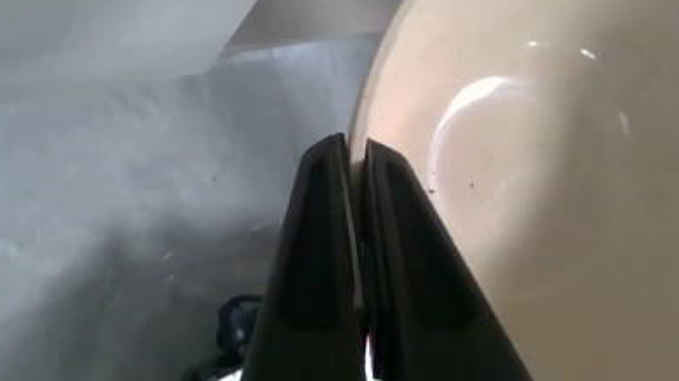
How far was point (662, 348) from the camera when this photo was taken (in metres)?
0.169

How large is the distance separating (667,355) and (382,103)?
0.115 metres

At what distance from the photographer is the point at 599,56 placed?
0.575ft

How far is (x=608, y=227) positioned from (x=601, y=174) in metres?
0.017

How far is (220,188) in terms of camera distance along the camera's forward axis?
0.723 m

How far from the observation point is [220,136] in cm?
71.8

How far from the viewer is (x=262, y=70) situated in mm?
731

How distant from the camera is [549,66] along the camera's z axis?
0.579 feet

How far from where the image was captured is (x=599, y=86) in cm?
17.9

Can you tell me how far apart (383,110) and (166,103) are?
602mm

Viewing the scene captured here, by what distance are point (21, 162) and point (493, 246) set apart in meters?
0.602

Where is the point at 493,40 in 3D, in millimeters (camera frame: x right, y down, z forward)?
(44, -43, 165)

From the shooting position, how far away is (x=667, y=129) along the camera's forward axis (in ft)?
0.584

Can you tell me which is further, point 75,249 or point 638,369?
point 75,249

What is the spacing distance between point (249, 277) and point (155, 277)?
4.72 inches

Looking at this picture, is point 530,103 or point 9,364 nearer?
point 530,103

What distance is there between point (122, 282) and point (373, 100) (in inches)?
24.70

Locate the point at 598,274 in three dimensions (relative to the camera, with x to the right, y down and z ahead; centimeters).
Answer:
(8.1, 2.6, 18.2)

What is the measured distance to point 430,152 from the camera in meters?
0.172

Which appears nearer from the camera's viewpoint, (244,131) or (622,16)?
(622,16)

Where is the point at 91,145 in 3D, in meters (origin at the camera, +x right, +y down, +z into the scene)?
(-0.295, -0.054, 0.652)
